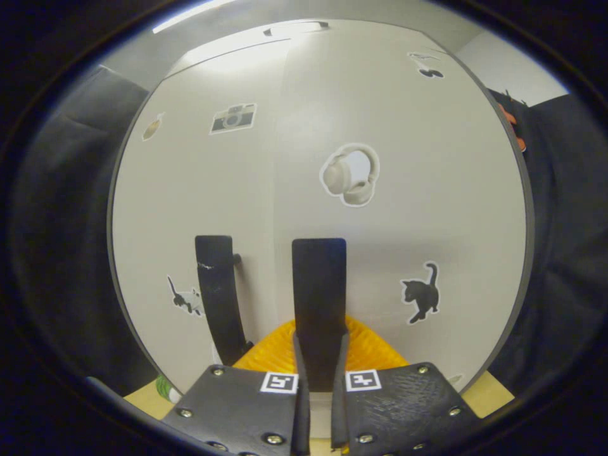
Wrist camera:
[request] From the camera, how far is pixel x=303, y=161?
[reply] 16.0cm
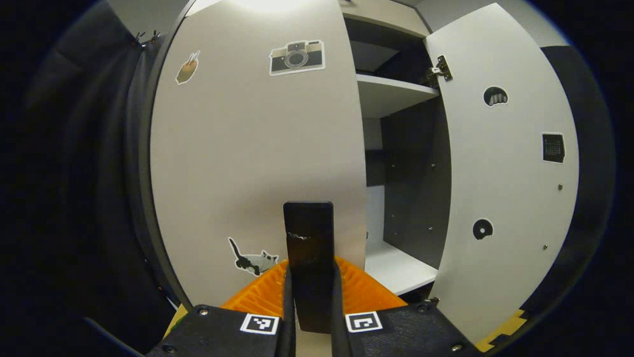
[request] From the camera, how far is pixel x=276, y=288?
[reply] 9.8cm
